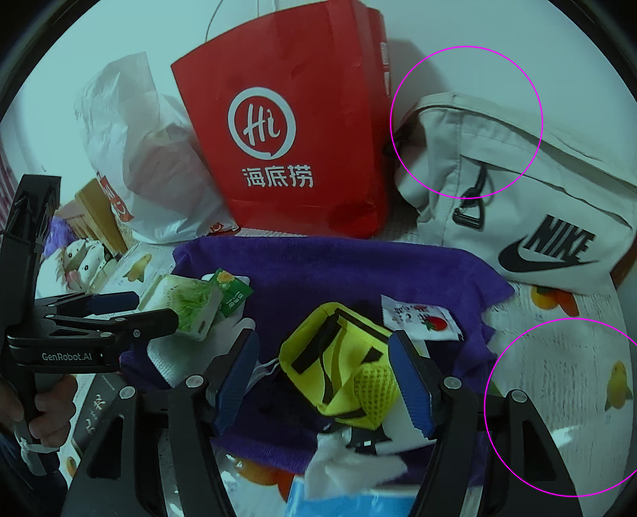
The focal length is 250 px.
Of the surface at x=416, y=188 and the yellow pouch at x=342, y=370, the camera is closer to the yellow pouch at x=342, y=370.
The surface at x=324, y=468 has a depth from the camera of 10.1 centimetres.
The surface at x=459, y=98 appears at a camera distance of 14.9 centimetres.
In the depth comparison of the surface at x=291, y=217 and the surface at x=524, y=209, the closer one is the surface at x=524, y=209.
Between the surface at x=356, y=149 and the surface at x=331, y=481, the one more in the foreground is the surface at x=331, y=481.
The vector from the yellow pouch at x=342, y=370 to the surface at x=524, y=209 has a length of 21.0 centimetres.
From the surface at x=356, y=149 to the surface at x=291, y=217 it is 12.8 centimetres.
